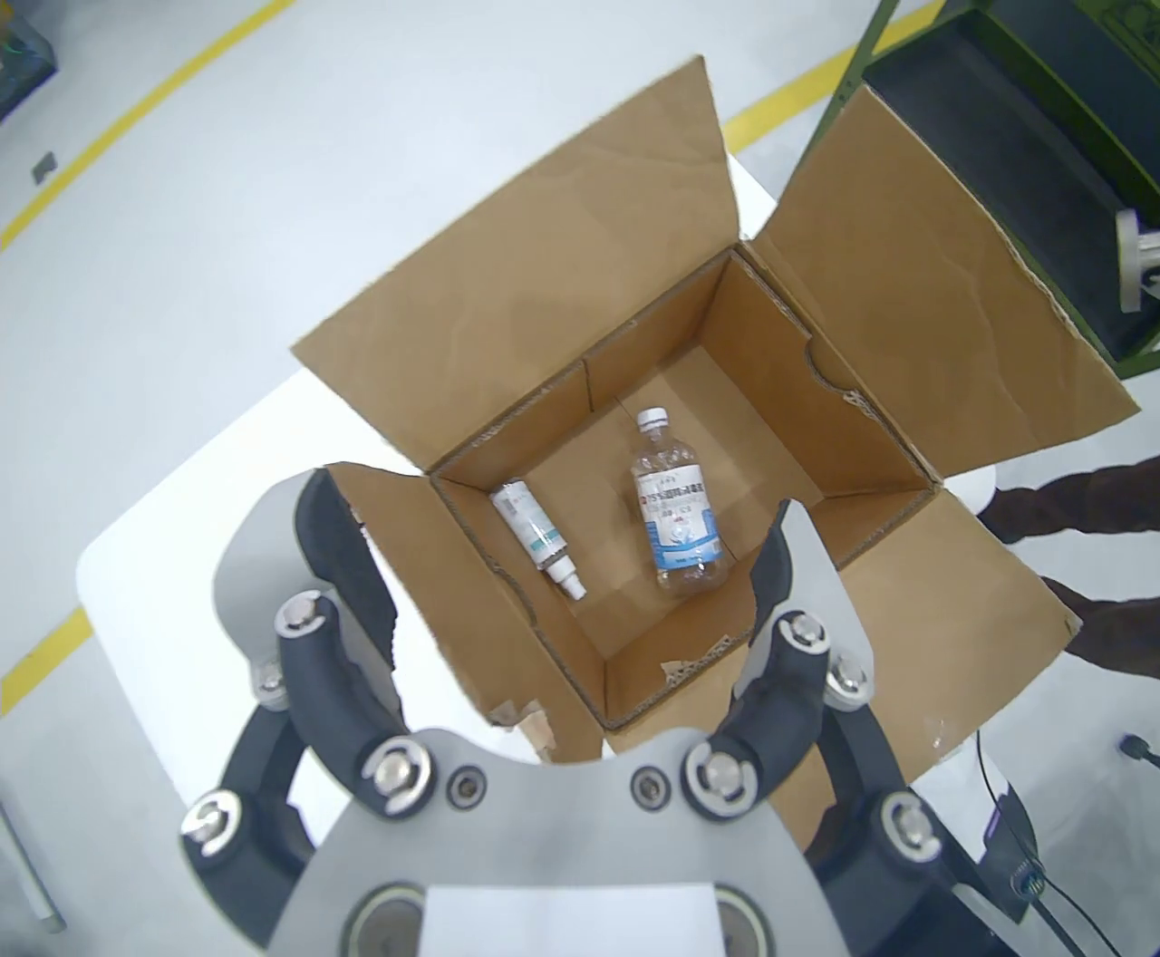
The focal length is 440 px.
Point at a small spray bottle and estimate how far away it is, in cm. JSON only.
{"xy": [534, 536], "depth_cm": 43.4}
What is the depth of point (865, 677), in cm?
8.0
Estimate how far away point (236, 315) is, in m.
1.214
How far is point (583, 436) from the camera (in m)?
0.478
